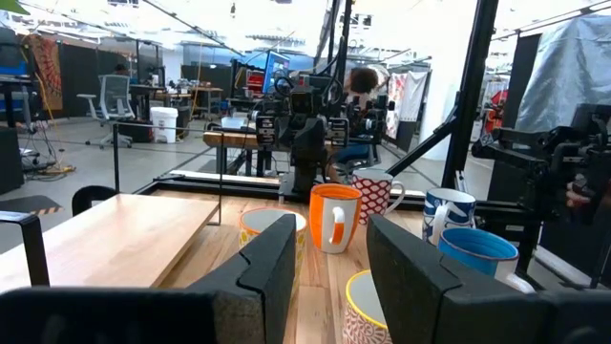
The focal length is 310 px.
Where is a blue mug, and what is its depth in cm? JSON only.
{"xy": [449, 211], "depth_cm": 52.0}
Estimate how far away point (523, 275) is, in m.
0.519
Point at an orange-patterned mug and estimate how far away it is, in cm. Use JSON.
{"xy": [345, 204], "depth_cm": 49.0}
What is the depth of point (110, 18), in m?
4.120
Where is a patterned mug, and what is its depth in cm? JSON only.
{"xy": [364, 329], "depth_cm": 23.0}
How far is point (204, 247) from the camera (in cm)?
51.8
